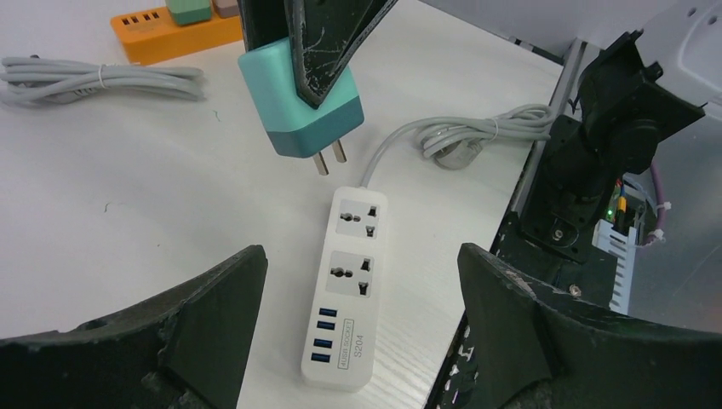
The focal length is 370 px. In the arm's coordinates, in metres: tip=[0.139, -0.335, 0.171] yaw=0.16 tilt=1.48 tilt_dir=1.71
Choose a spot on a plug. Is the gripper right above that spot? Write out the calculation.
Plug: pixel (304, 128)
Going straight down, the gripper lands at: (338, 336)
Gap right in the image ≈ -0.027 m
Gap up in the image ≈ 0.041 m
Image right, in the arm's axes = (cos(yaw), sin(yaw)) = (cos(0.16), sin(0.16)) = (0.987, 0.159)
Image up, in the arm's axes = (-sin(yaw), cos(yaw)) = (-0.159, 0.987)
Move = gap right × image right + gap up × image up = -0.027 × (0.987, 0.159) + 0.041 × (-0.159, 0.987) = (-0.033, 0.036) m
Goal = tip + move = (0.139, -0.335) + (-0.033, 0.036) = (0.106, -0.299) m
Distance to move = √((-0.033)² + 0.036²) = 0.049 m
Lined up (within 0.02 m)? 0.049 ≥ 0.02, so no
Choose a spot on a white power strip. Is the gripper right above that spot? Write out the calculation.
White power strip: pixel (337, 362)
Going straight down, the gripper lands at: (338, 336)
Gap right in the image ≈ 0.000 m
Gap up in the image ≈ -0.017 m
Image right, in the arm's axes = (cos(yaw), sin(yaw)) = (cos(0.16), sin(0.16)) = (0.987, 0.159)
Image up, in the arm's axes = (-sin(yaw), cos(yaw)) = (-0.159, 0.987)
Move = gap right × image right + gap up × image up = 0.000 × (0.987, 0.159) + (-0.017) × (-0.159, 0.987) = (0.003, -0.017) m
Goal = tip + move = (0.139, -0.335) + (0.003, -0.017) = (0.142, -0.352) m
Distance to move = √(0.003² + (-0.017)²) = 0.017 m
Lined up (within 0.02 m)? 0.017 < 0.02, so yes
